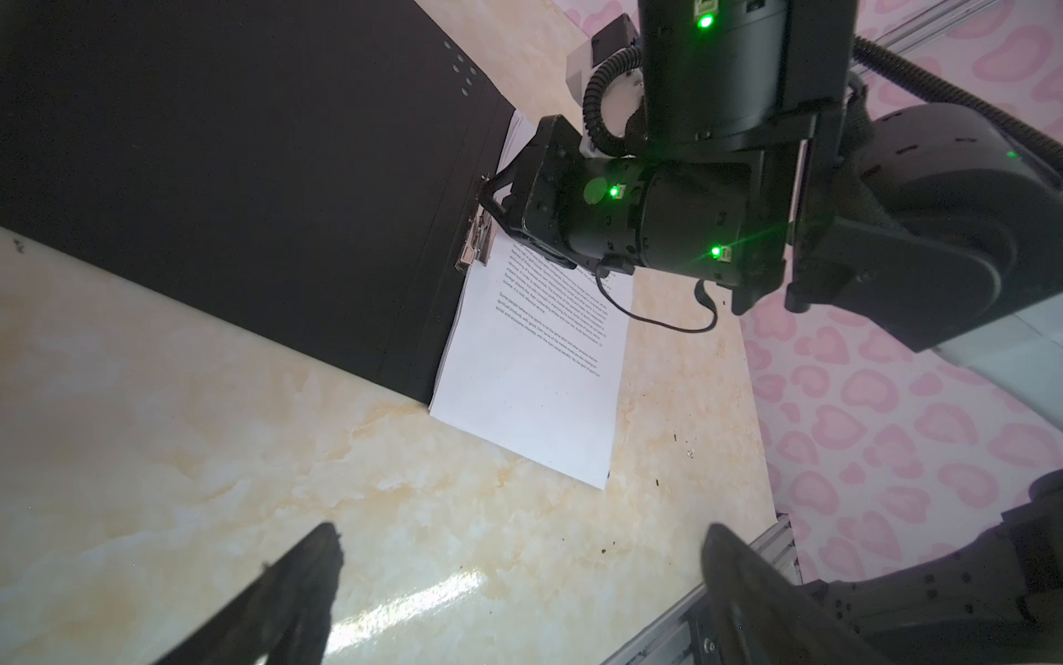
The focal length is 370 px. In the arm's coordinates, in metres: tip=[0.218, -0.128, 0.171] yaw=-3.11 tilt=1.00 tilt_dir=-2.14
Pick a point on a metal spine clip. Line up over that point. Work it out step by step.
Metal spine clip: pixel (475, 241)
Where the gripper would land: (323, 499)
Offset right in the image ~ 0.092 m
Offset up in the image ~ 0.184 m
Image right, in the arm's axes = (cos(yaw), sin(yaw)) = (cos(-3.11), sin(-3.11)) = (-1.000, -0.032)
Image up, in the arm's axes = (-sin(yaw), cos(yaw)) = (0.032, -1.000)
Move = offset right * image right + offset up * image up = 0.092 * (-1.000, -0.032) + 0.184 * (0.032, -1.000) = (-0.086, -0.187) m
Goal = tip + move = (0.218, -0.128) + (-0.086, -0.187) = (0.132, -0.315) m
Length of the move = sqrt((-0.086)**2 + (-0.187)**2) = 0.206 m
Lined up before the move (within 0.02 m)? 0.206 >= 0.02, so no
